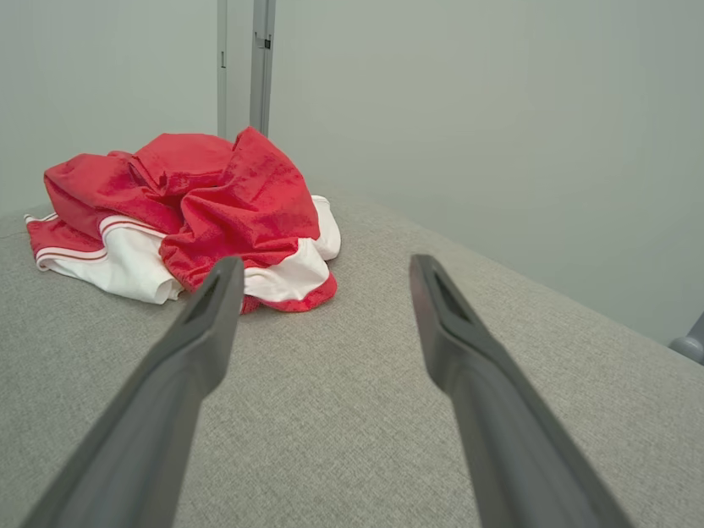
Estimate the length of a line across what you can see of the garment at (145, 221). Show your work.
Real span ≈ 30.1 cm
Edge pixels: (27, 223), (332, 218)
Span in the image = √((332 − 27)² + (223 − 218)²) = 305 px
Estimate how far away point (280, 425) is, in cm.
24.5
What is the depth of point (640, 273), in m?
0.614
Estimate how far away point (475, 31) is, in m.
0.693
